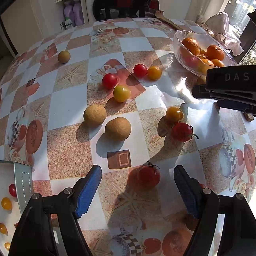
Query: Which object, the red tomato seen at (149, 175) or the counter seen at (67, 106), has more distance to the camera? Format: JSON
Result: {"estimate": "counter"}
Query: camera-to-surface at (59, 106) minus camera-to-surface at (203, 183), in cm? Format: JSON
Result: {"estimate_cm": 4}
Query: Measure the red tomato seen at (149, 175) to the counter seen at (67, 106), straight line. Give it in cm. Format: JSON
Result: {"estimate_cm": 14}
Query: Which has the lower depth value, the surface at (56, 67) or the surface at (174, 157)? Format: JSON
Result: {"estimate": "surface at (174, 157)"}
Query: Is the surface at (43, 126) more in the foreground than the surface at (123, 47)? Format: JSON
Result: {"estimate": true}
